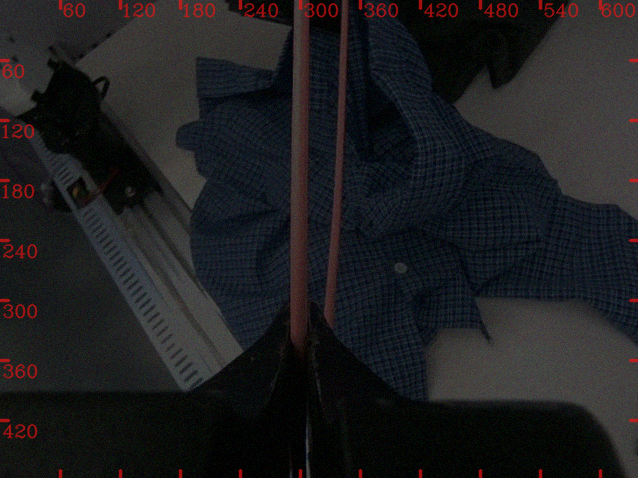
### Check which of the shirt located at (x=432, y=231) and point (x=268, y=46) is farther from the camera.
Point (x=268, y=46)

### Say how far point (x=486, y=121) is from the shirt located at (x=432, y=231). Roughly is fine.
Approximately 188 mm

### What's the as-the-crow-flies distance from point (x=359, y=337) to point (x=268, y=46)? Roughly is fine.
Approximately 457 mm

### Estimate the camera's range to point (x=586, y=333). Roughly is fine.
Approximately 416 mm

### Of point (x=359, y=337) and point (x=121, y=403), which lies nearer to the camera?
Point (x=121, y=403)

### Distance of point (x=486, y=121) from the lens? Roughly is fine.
Approximately 525 mm

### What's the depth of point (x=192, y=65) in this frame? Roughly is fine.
Approximately 664 mm

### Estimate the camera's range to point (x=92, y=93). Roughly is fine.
Approximately 526 mm

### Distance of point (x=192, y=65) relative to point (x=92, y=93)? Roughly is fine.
Approximately 183 mm

